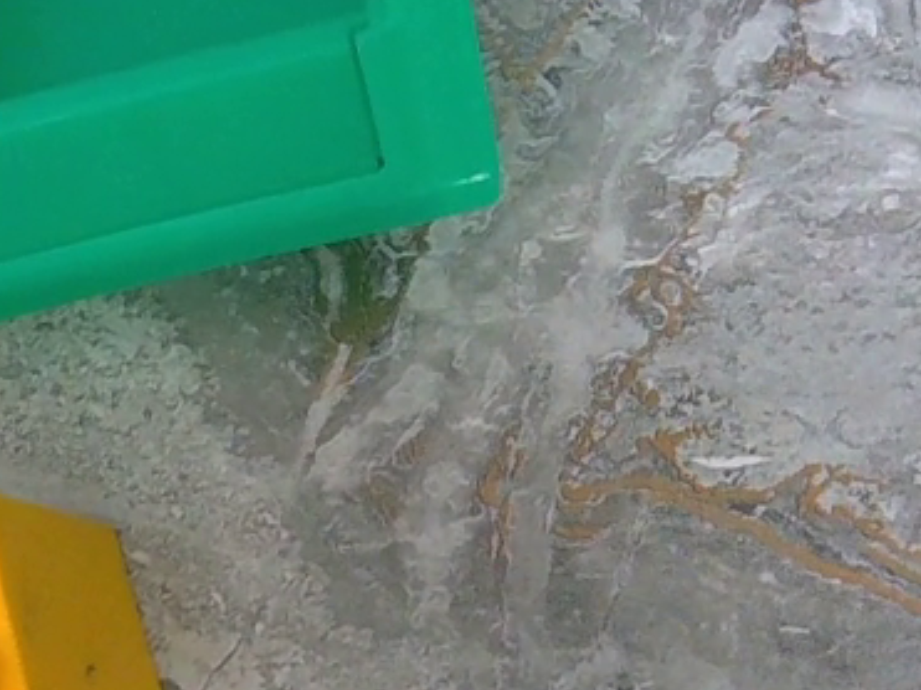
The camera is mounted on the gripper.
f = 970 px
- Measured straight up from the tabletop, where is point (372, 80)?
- 43 millimetres
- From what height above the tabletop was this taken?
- 150 millimetres
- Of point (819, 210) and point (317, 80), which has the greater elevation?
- point (317, 80)
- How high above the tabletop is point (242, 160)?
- 37 millimetres
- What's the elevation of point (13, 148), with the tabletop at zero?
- 44 millimetres
